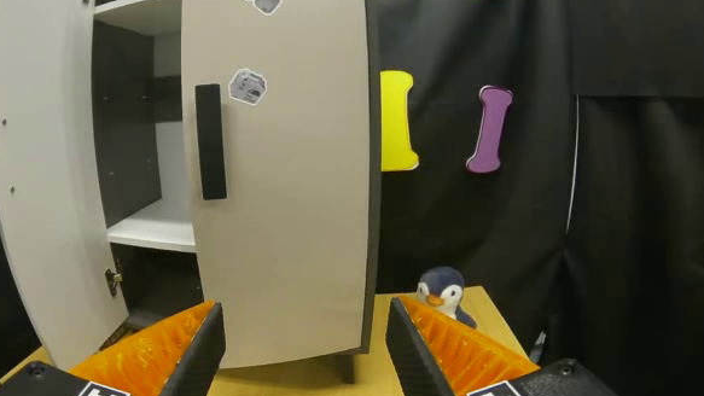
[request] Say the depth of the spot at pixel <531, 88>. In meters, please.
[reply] Roughly 1.01 m from the viewpoint.
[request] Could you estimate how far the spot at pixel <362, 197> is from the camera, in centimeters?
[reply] The camera is 50 cm from the spot at pixel <362, 197>.
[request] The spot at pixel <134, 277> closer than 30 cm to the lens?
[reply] nope
